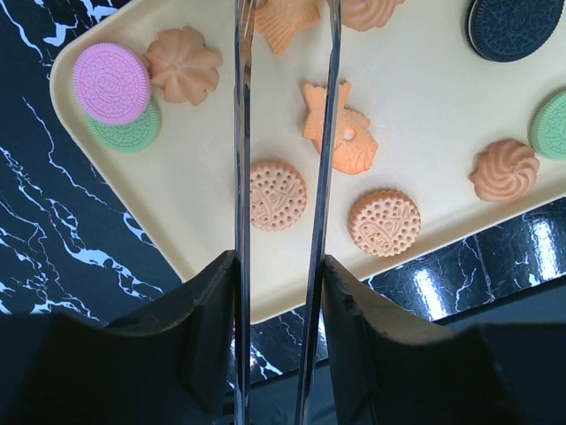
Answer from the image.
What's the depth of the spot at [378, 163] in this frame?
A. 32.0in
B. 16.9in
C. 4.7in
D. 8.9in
D. 8.9in
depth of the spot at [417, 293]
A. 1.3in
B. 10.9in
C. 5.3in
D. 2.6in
B. 10.9in
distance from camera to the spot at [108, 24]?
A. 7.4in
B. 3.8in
A. 7.4in
